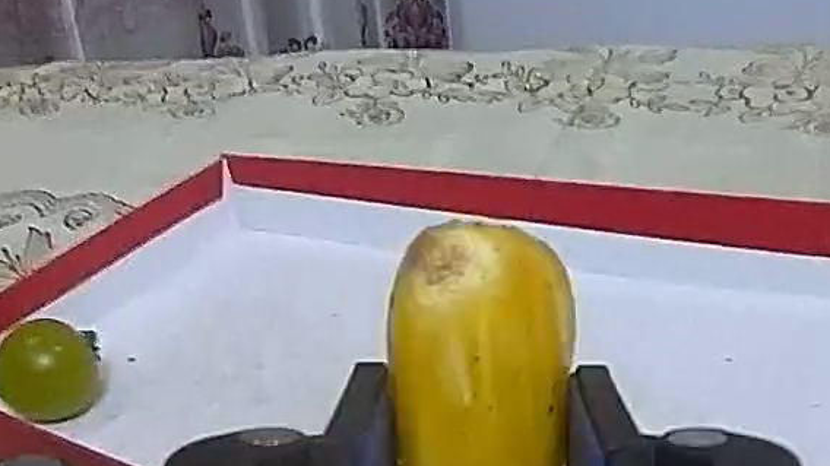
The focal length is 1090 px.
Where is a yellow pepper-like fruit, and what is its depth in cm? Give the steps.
Position in the image: (482, 314)
Edges: (390, 381), (567, 381)
Size in pixels = 567 − 390 = 177 px
Physical size ≈ 2.1 cm
Distance from the camera = focal length × physical size / size in pixels = 1090 × 2.1 / 177 = 12.9 cm
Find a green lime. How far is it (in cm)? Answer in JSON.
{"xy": [44, 367], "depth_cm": 32.5}
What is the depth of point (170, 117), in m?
0.623
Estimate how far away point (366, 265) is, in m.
0.422
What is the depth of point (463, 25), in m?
1.489
